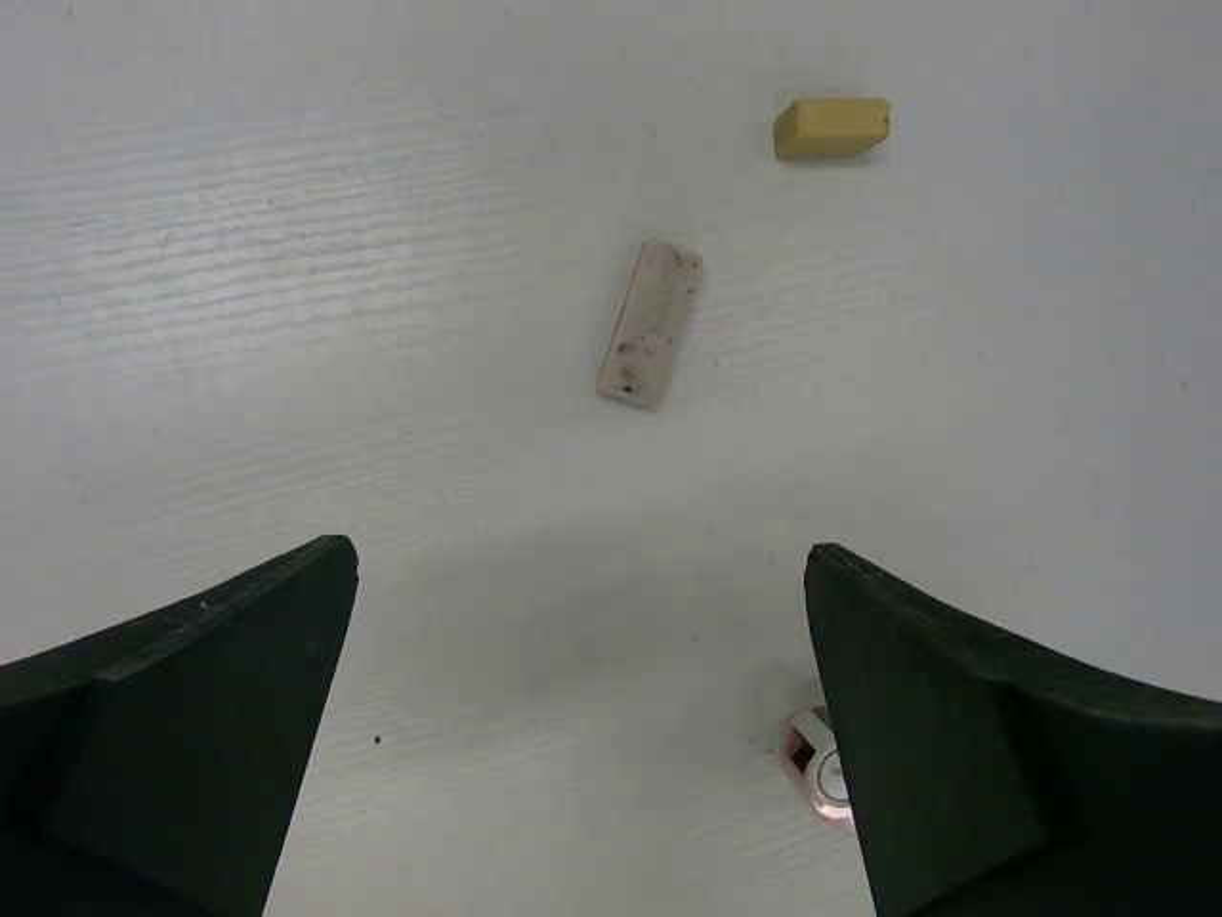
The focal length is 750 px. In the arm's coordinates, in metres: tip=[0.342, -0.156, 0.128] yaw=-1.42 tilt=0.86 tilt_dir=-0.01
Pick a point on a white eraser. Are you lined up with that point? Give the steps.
White eraser: pixel (634, 377)
Where the gripper would land if it went straight down: (528, 506)
Error right in the image ~ 0.033 m
Error up in the image ~ 0.045 m
Image right, in the arm's axes = (cos(yaw), sin(yaw)) = (cos(-1.42), sin(-1.42)) = (0.150, -0.989)
Image up, in the arm's axes = (-sin(yaw), cos(yaw)) = (0.989, 0.150)
Move = error right * image right + error up * image up = 0.033 * (0.150, -0.989) + 0.045 * (0.989, 0.150) = (0.049, -0.026) m
Target = tip + move = (0.342, -0.156) + (0.049, -0.026) = (0.391, -0.182) m
Length of the move = sqrt(0.049**2 + (-0.026)**2) = 0.055 m
Lined up (within 0.02 m)? 0.055 >= 0.02, so no
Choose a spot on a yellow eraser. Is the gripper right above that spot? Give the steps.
Yellow eraser: pixel (816, 128)
Where the gripper would land if it went straight down: (528, 506)
Error right in the image ~ 0.089 m
Error up in the image ~ 0.124 m
Image right, in the arm's axes = (cos(yaw), sin(yaw)) = (cos(-1.42), sin(-1.42)) = (0.150, -0.989)
Image up, in the arm's axes = (-sin(yaw), cos(yaw)) = (0.989, 0.150)
Move = error right * image right + error up * image up = 0.089 * (0.150, -0.989) + 0.124 * (0.989, 0.150) = (0.136, -0.069) m
Target = tip + move = (0.342, -0.156) + (0.136, -0.069) = (0.478, -0.225) m
Length of the move = sqrt(0.136**2 + (-0.069)**2) = 0.153 m
Lined up (within 0.02 m)? 0.153 >= 0.02, so no
